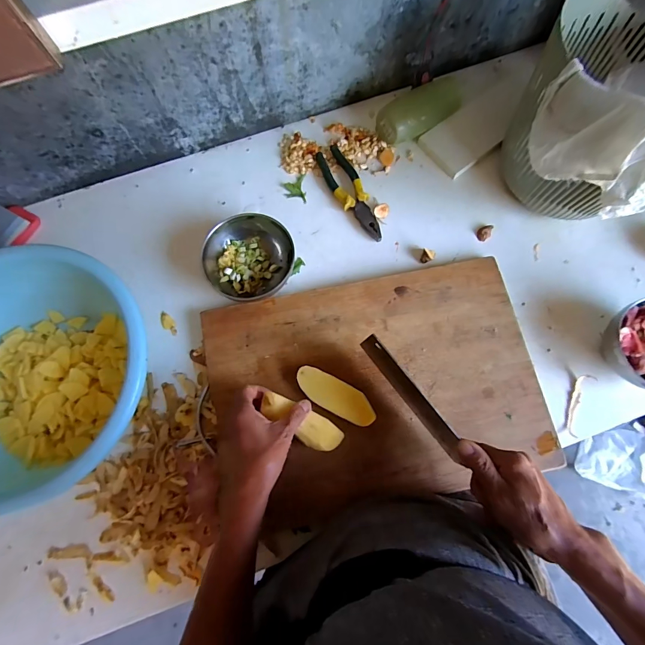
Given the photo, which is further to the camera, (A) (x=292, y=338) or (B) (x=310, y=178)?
(B) (x=310, y=178)

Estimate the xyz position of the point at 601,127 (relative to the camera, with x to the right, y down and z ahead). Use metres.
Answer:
(0.317, -0.221, 0.396)

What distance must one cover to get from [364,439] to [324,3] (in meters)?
0.62

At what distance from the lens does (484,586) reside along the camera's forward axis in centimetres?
27.4

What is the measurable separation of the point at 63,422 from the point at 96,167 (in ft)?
1.40

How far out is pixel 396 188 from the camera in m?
0.64

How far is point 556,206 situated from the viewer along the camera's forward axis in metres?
0.55

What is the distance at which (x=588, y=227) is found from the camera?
596 mm

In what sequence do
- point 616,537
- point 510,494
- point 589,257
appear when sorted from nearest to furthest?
1. point 510,494
2. point 589,257
3. point 616,537

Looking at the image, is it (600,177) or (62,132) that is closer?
(600,177)

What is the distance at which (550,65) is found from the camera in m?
0.46

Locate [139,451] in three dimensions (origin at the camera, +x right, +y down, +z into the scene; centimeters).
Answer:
(-27.2, 19.2, 53.2)

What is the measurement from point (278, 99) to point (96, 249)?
410 millimetres

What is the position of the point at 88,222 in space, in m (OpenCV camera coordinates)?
(-0.413, -0.177, 0.631)

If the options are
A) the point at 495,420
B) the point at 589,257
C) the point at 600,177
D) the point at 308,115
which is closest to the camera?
the point at 600,177

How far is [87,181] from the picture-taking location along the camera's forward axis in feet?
2.10

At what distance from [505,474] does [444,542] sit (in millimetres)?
96

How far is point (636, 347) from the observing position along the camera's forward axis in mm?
504

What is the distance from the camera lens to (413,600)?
0.27 m

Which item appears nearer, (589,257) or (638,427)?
(589,257)

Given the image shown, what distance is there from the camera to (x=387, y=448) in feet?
1.68

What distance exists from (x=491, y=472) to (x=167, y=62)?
671mm

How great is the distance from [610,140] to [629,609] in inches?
18.23
